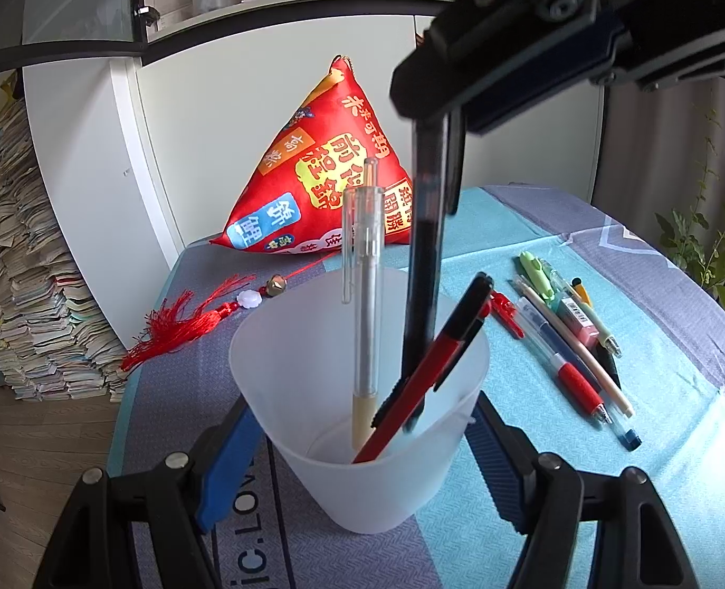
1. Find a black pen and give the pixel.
x=426, y=262
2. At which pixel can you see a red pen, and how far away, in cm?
x=418, y=383, 9cm
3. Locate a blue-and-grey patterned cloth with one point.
x=454, y=529
